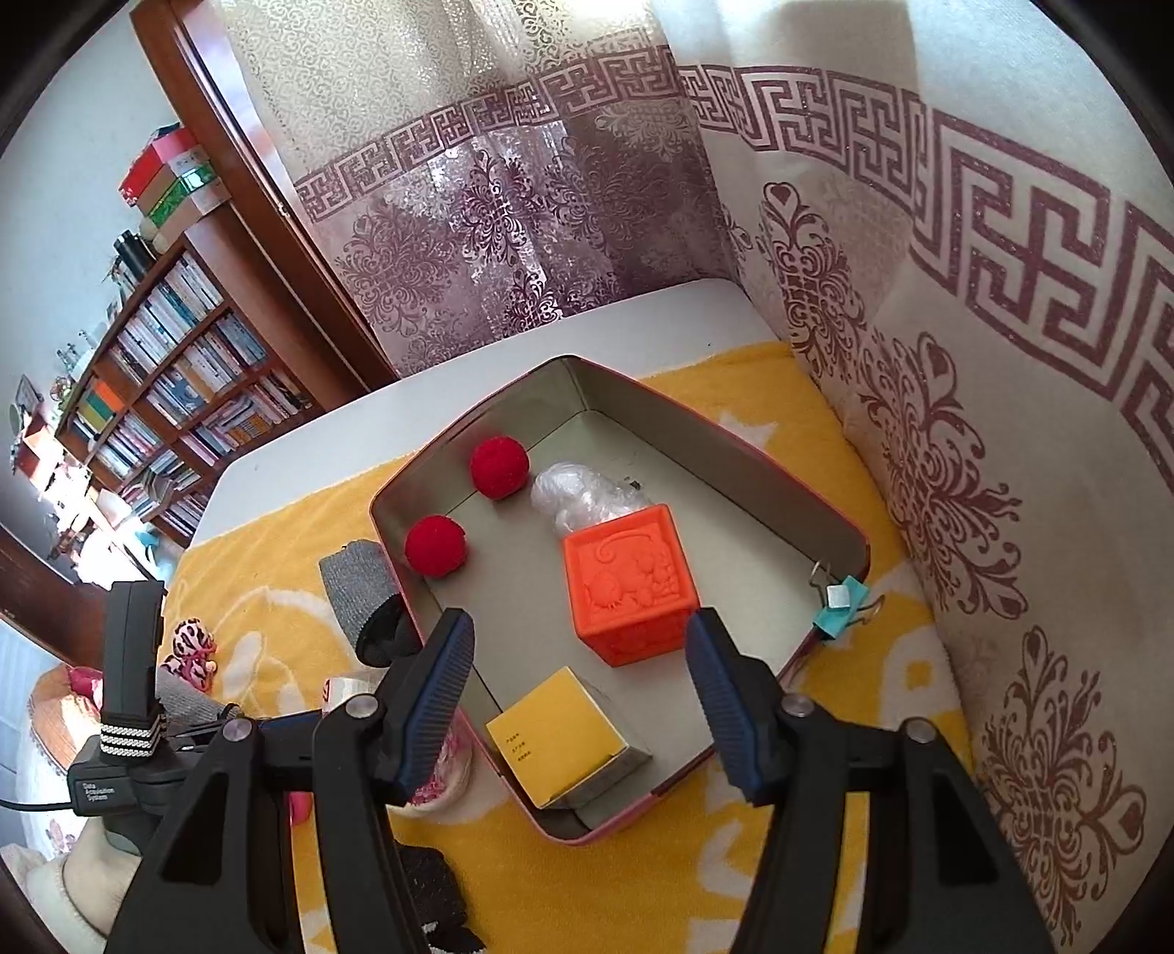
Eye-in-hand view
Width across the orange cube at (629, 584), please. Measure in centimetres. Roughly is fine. 5
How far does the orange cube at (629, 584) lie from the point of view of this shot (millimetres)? 190
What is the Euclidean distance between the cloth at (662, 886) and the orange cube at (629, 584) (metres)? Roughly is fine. 0.15
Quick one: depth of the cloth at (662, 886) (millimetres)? 147
